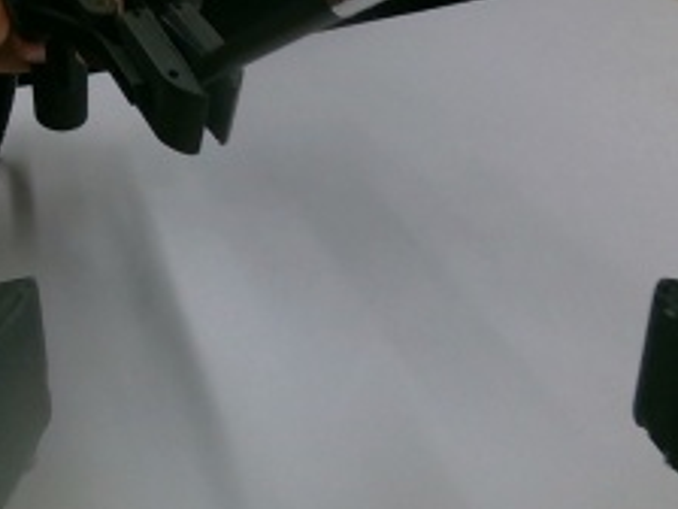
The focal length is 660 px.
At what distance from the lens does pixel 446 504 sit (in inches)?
8.10

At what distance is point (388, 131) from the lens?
0.388 metres

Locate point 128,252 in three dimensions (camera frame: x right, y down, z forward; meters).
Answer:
(-0.102, -0.001, 0.311)

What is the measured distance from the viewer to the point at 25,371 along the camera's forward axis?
0.080 metres

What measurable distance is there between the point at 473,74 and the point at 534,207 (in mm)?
151

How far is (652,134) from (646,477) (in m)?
0.219

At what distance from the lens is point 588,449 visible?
0.219 metres

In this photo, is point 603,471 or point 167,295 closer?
point 603,471

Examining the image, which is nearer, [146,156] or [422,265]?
[422,265]

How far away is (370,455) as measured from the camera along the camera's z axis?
220 mm

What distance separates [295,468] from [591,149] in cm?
24.0

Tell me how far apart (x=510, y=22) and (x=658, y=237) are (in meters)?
0.263

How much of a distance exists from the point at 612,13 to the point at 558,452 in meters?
0.395

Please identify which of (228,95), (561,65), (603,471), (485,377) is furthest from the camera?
(561,65)

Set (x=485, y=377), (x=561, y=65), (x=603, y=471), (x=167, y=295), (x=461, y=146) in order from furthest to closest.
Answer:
(x=561, y=65), (x=461, y=146), (x=167, y=295), (x=485, y=377), (x=603, y=471)

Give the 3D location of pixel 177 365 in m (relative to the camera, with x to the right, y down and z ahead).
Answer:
(-0.064, 0.044, 0.254)

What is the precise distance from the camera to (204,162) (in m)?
0.374

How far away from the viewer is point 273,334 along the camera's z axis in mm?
265

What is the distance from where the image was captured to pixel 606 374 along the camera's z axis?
244 mm

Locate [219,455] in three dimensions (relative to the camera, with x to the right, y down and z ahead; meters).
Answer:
(-0.041, 0.069, 0.221)

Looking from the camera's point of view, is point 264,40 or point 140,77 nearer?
point 264,40

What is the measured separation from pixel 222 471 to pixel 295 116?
24.8cm

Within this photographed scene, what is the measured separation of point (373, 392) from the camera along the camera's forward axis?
0.789 ft
